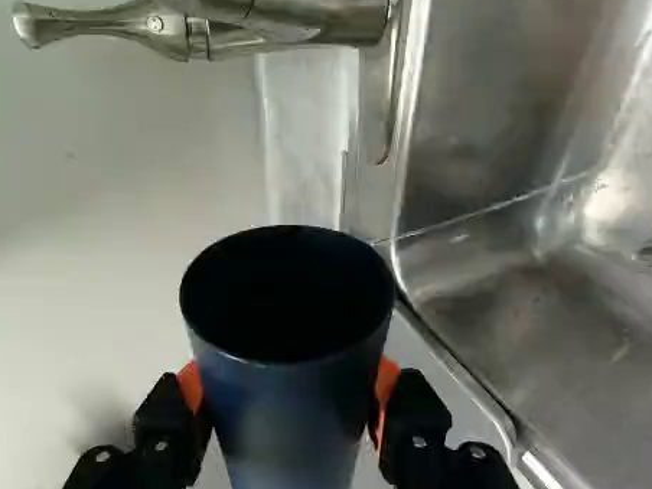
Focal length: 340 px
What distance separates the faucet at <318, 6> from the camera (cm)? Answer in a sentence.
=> It's 27 centimetres away.
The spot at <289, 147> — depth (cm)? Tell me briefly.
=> 44 centimetres, roughly.
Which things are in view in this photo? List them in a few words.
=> Cup, gripper fingers, metal faucet, metal sink, pale counter
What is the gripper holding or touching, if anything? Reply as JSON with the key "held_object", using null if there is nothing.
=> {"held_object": "dark blue cup"}
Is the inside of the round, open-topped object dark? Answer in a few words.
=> Yes, it is dark.
